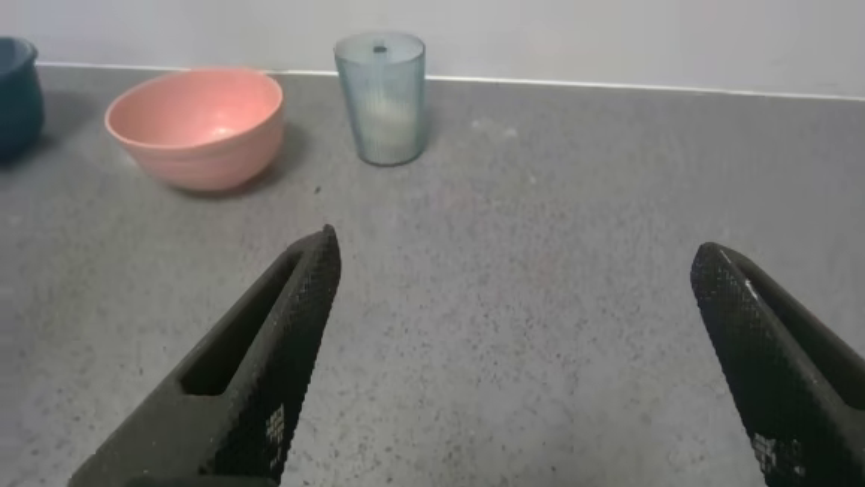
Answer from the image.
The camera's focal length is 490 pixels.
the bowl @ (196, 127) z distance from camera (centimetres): 48.5
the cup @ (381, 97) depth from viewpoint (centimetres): 44.4
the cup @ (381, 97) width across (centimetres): 7.5
